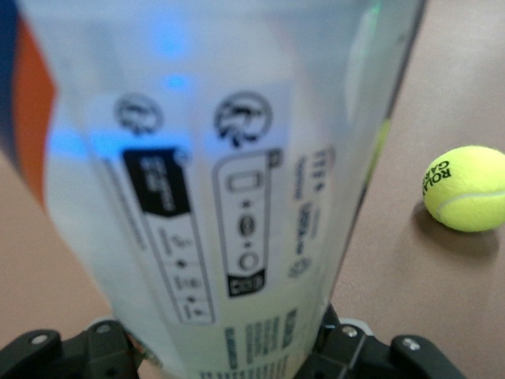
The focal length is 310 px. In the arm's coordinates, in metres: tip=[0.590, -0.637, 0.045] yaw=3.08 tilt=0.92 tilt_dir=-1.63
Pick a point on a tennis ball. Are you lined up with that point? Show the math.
Tennis ball: at (463, 181)
Spot straight below the gripper: (239, 344)
Error right in the picture: about 0.167 m
Error up in the picture: about 0.092 m
Picture right, in the arm's axes = (cos(yaw), sin(yaw)) = (cos(3.08), sin(3.08)) = (-0.998, 0.062)
Picture up, in the arm's axes = (-sin(yaw), cos(yaw)) = (-0.062, -0.998)
Move = error right * picture right + error up * picture up = 0.167 * (-0.998, 0.062) + 0.092 * (-0.062, -0.998) = (-0.172, -0.081) m
New position = tip + move = (0.590, -0.637) + (-0.172, -0.081) = (0.418, -0.718) m
Distance to move = sqrt((-0.172)^2 + (-0.081)^2) = 0.190 m
Lined up (within 0.02 m)? 0.190 >= 0.02, so no
